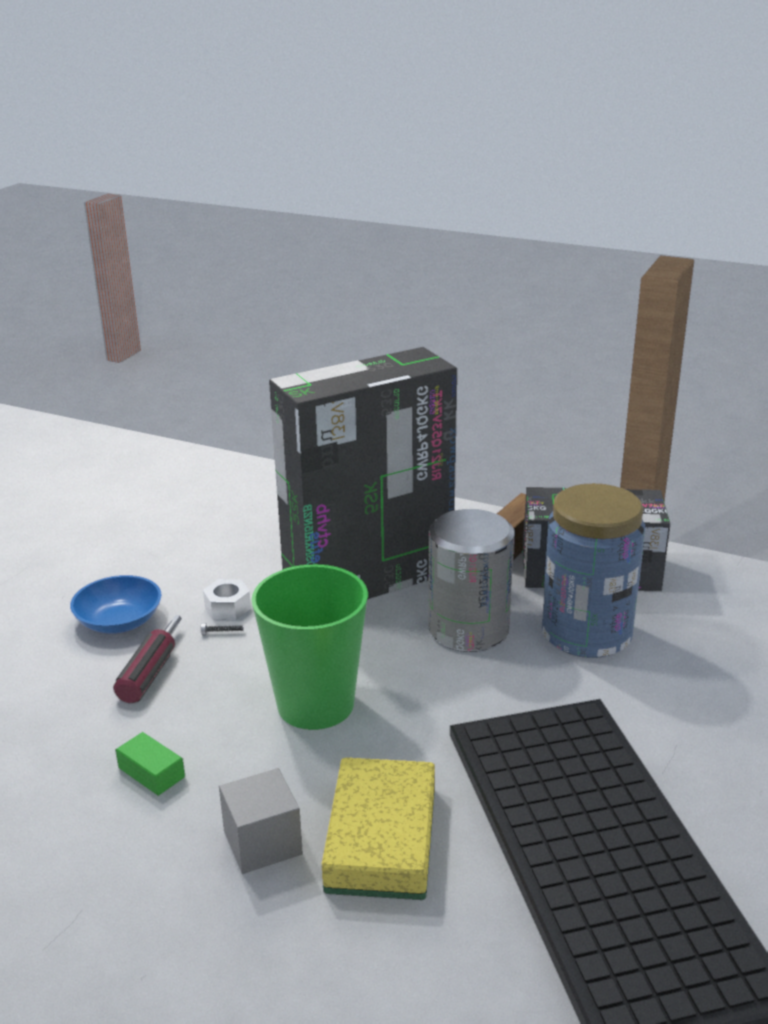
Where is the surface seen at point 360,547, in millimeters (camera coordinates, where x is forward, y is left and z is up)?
(1048, 22, -33)

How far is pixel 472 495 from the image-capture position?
127.26 inches

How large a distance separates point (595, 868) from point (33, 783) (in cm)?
42.7

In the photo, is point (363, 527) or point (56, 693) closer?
point (56, 693)

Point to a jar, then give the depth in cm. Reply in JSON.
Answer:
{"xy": [592, 569], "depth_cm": 94.4}

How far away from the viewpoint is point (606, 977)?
68.9 cm

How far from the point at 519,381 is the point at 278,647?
3.185 meters

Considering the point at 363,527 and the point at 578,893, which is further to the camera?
the point at 363,527

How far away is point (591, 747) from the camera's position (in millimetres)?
868

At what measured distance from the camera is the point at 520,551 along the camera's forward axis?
45.14 inches

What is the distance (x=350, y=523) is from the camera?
1.030 meters

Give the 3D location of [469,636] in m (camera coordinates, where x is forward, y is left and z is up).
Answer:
(0.992, -0.075, -0.110)

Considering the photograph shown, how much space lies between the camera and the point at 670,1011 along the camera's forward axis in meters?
0.666

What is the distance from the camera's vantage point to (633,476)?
8.475 feet

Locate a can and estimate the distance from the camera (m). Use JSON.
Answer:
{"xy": [470, 579], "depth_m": 0.963}

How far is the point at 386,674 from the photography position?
979 mm

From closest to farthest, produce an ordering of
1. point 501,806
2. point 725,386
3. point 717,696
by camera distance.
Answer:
point 501,806
point 717,696
point 725,386

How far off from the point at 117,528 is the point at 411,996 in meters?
0.657

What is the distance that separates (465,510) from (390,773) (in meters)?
0.270
